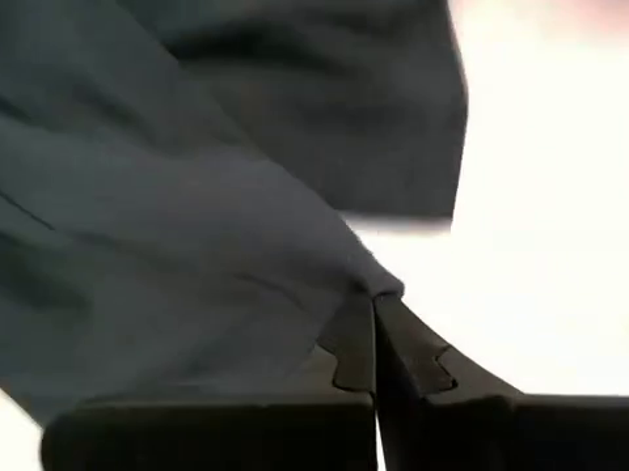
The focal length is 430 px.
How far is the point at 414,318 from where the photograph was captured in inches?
3.38

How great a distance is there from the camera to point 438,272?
277mm

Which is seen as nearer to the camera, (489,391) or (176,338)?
(489,391)

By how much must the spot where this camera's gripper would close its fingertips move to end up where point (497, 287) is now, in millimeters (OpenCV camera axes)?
(108, 16, 170)

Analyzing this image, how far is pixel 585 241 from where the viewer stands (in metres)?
0.287

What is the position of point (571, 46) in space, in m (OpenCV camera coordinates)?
(0.188, -0.138, 0.302)

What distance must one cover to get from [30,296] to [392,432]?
0.238 metres

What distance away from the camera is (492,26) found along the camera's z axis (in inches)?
11.72

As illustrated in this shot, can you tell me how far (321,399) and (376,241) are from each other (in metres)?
0.243

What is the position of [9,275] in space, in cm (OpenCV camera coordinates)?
(-16.9, 2.2, 23.8)

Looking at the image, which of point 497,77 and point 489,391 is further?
point 497,77

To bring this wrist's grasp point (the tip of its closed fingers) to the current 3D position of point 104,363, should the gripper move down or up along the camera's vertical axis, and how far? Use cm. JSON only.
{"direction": "down", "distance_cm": 5.4}

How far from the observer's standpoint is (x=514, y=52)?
297mm

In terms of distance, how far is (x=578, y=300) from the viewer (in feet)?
0.925

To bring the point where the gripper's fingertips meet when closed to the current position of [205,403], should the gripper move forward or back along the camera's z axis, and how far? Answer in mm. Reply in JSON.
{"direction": "back", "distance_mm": 73}

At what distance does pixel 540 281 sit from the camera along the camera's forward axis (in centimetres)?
28.1

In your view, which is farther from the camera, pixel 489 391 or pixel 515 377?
pixel 515 377

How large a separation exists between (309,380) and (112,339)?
8.59 inches

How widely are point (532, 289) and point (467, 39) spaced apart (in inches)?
7.04

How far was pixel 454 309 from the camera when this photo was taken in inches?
10.81

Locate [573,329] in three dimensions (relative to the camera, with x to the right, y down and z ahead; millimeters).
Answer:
(175, 63, 280)

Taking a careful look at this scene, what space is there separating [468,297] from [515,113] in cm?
13.4

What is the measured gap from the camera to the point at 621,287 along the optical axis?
0.285 m

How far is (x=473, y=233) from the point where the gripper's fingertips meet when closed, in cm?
19.7

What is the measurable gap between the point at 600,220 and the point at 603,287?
0.047 m
